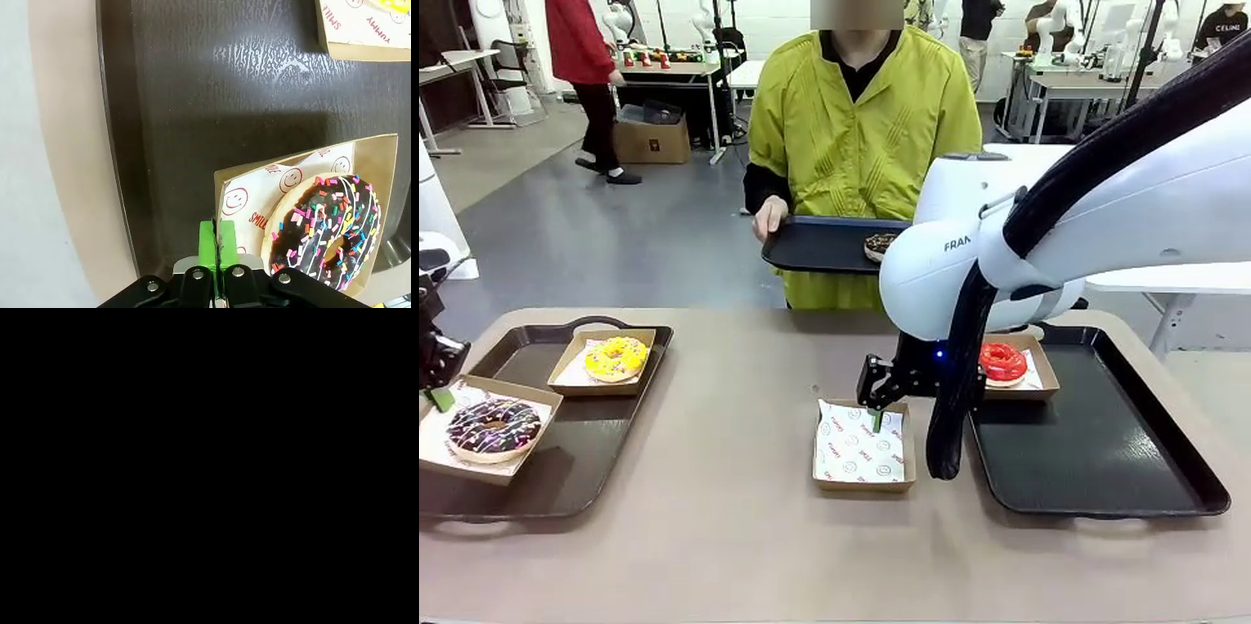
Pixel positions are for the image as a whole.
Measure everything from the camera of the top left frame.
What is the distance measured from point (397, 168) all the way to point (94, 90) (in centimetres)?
27.6

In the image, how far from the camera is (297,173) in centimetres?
16.1

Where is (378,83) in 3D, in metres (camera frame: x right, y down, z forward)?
(0.142, -0.057, 0.210)

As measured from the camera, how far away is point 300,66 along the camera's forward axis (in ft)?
0.67

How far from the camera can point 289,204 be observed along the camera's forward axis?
15.3 centimetres

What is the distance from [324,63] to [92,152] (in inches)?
7.74

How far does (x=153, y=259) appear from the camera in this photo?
10.18 inches

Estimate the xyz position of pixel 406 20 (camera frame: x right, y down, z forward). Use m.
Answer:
(0.166, -0.110, 0.187)

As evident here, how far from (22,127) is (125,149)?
104mm

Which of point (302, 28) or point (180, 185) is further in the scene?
point (180, 185)

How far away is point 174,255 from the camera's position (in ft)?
0.87

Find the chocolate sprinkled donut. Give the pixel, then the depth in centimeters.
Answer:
(326,229), 15.3 centimeters

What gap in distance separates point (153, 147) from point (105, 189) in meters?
0.06

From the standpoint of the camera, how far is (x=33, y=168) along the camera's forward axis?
238 mm

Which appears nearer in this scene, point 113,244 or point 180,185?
point 180,185

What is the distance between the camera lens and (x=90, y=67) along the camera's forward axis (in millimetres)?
207

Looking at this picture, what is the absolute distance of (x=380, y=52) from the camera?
0.18 metres

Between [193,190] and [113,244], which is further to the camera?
[113,244]
